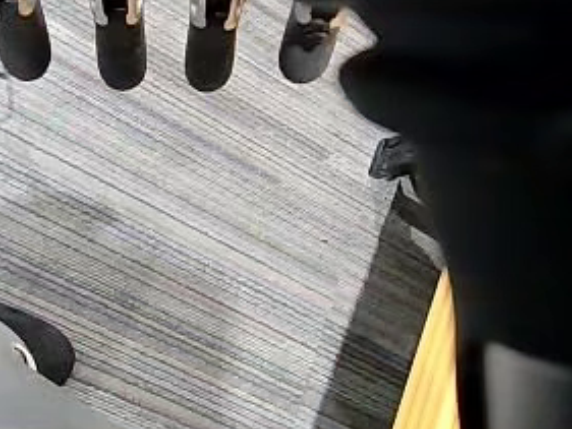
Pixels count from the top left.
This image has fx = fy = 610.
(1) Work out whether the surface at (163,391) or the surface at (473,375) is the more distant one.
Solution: The surface at (163,391).
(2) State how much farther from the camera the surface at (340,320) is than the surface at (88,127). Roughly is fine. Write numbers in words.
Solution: Fourteen centimetres.
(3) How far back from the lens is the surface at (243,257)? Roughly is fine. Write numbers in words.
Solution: Sixty-seven centimetres.
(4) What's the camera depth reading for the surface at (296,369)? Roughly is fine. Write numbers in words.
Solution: Sixty-nine centimetres.
